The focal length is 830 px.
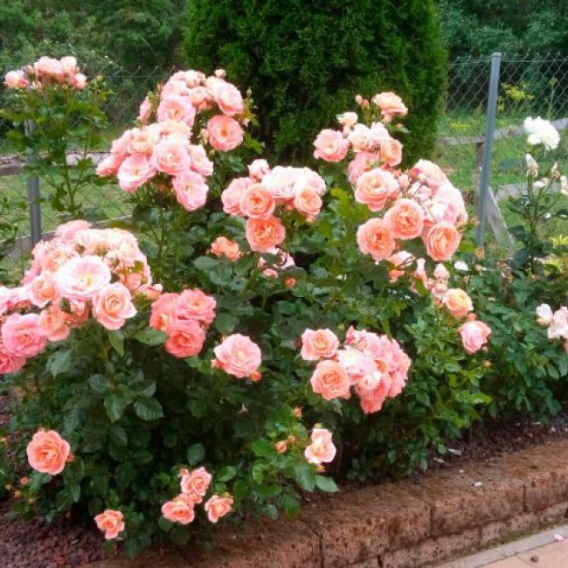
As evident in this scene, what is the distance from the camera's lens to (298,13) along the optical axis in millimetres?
3229

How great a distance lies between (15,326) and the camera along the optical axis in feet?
6.69

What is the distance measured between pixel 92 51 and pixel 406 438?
37.8ft

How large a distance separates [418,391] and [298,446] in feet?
2.68

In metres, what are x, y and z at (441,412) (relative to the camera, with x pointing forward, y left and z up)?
(2.76, -0.52, -0.43)

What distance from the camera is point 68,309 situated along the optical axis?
188cm

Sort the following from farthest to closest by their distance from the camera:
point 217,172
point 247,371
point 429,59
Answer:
point 429,59, point 217,172, point 247,371

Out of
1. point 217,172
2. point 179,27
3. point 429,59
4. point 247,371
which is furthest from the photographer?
point 179,27

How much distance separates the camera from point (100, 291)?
1.77m

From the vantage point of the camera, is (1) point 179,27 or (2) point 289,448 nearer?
(2) point 289,448

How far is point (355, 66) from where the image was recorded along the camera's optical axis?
3.32 metres

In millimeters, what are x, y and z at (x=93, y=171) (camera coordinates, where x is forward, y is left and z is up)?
(2889, 659, 390)

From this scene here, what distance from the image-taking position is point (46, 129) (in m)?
2.55

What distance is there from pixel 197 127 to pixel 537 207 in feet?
5.34

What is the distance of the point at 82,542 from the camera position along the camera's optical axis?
2.46m

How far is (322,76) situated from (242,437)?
1592mm

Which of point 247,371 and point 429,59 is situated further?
point 429,59

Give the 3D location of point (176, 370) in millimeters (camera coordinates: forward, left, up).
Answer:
(2301, 298, -238)

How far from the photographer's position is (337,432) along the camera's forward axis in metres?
2.75

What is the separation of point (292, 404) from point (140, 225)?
26.5 inches

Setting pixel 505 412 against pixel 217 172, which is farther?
pixel 505 412

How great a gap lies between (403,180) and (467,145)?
246 inches

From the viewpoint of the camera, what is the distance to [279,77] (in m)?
3.30
